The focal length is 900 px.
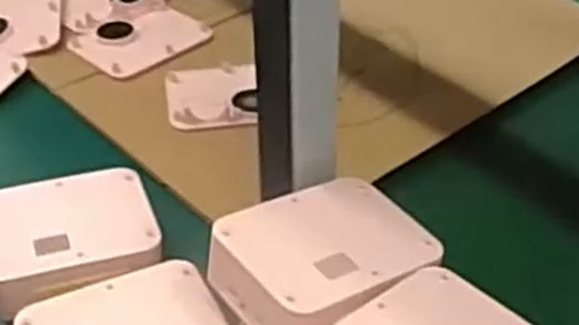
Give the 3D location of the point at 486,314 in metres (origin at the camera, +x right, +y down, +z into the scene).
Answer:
(0.117, 0.090, 0.528)

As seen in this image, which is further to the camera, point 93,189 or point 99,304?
point 93,189

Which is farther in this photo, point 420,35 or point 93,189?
point 420,35

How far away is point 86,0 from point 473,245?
0.49m

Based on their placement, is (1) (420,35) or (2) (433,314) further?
(1) (420,35)

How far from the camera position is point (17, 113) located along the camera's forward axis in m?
0.86

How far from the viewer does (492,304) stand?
53.3 cm

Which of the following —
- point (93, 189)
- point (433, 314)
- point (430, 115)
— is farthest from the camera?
point (430, 115)

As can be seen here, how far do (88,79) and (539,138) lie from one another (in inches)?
17.17

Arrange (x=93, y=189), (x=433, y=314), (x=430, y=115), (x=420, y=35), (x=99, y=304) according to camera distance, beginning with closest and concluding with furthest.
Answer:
(x=433, y=314) < (x=99, y=304) < (x=93, y=189) < (x=430, y=115) < (x=420, y=35)

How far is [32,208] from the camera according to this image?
2.220 feet

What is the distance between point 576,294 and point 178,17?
0.50m

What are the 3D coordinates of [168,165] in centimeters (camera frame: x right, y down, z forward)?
(-10.5, 0.3, 78.4)

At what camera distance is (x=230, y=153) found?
0.78 metres

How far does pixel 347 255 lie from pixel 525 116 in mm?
359

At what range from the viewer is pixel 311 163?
2.010 ft

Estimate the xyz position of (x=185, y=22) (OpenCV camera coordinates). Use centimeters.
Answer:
(-10.9, -14.7, 94.7)

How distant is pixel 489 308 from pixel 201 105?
1.262 feet

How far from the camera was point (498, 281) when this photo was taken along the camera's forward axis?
2.496 feet

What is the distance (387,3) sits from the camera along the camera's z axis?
0.97m

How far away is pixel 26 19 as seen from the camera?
945 millimetres

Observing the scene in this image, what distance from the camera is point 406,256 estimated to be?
21.95 inches

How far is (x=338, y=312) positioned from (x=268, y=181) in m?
0.14
